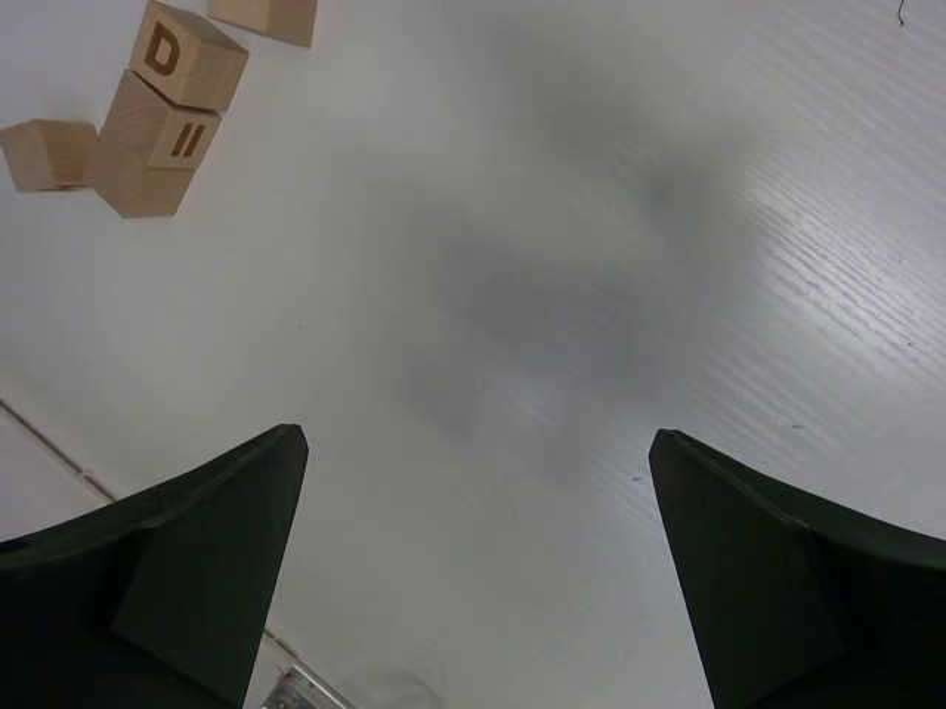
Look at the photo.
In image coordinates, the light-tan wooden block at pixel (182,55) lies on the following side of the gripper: left.
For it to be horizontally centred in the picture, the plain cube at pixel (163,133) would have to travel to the right.
